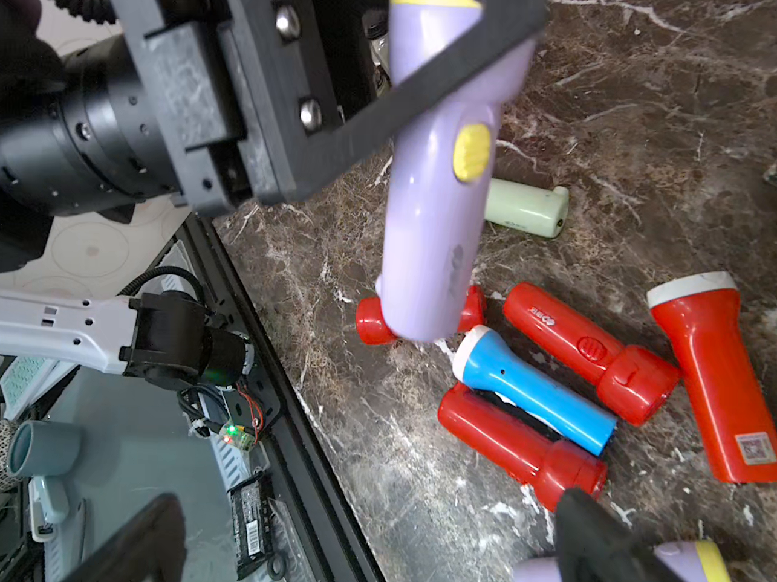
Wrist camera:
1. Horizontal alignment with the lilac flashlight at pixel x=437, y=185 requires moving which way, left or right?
Hmm, right.
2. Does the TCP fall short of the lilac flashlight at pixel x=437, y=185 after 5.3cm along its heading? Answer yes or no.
Yes
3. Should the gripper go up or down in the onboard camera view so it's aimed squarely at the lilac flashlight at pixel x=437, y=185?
Move up in the image.
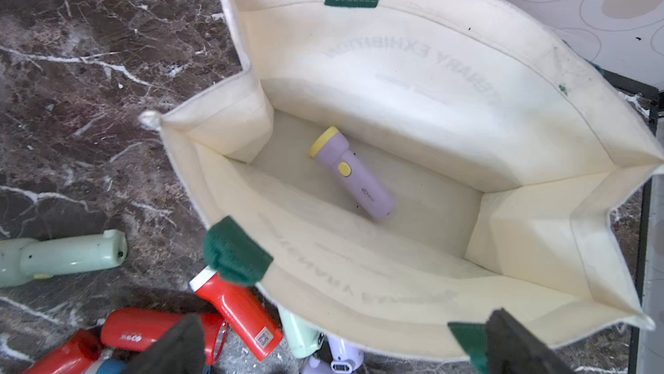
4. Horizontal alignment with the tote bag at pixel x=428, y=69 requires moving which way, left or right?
Hmm, right.
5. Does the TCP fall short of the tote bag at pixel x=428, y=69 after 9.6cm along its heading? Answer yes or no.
Yes
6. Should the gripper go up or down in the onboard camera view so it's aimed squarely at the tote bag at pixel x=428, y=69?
Move up in the image.
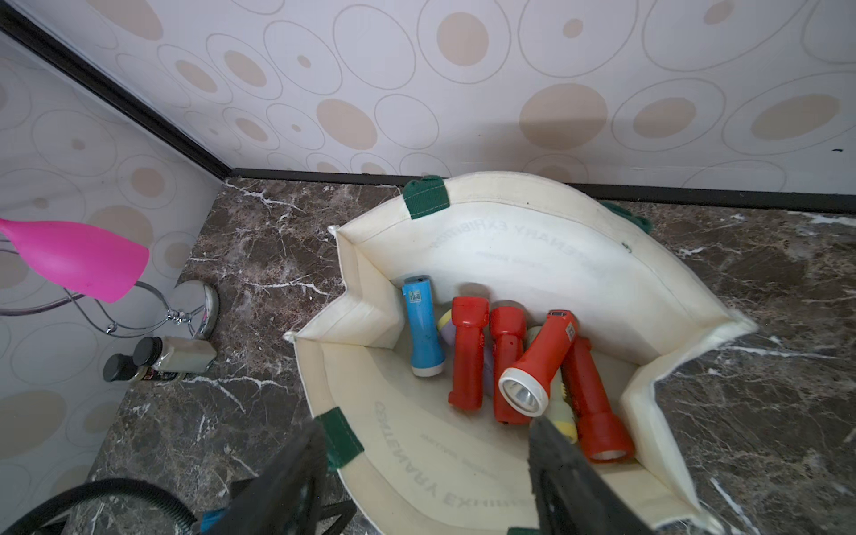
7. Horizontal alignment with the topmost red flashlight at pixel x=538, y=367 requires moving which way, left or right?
Hmm, right.
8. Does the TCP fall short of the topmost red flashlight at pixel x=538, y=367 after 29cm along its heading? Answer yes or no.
No
